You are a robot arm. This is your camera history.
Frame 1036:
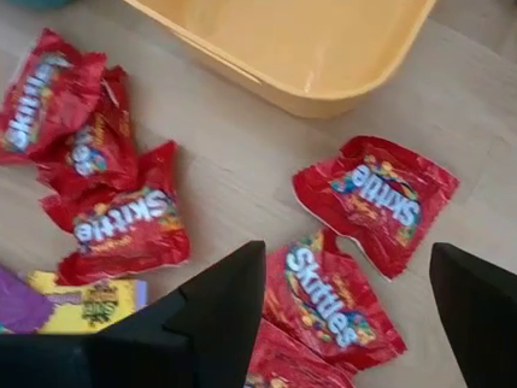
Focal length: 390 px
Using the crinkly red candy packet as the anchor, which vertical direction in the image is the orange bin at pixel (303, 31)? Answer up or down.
up
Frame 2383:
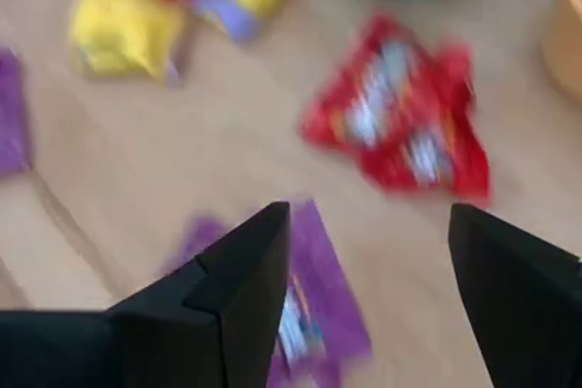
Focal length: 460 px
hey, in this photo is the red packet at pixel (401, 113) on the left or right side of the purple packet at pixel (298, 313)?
right
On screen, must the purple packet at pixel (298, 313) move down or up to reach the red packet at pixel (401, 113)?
up
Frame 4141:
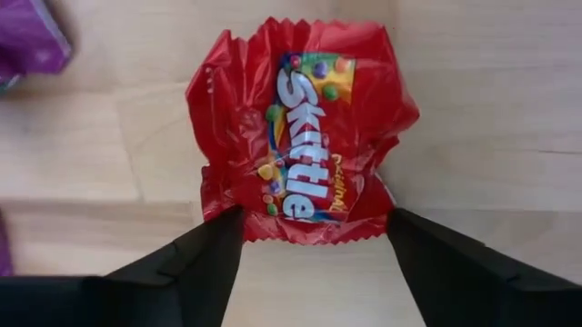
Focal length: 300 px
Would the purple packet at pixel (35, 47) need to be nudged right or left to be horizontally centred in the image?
right
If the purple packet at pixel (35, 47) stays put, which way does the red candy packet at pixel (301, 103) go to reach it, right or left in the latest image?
left
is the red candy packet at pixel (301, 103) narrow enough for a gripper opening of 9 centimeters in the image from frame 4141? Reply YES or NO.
YES
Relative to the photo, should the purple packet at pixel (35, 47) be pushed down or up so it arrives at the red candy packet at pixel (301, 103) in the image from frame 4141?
down
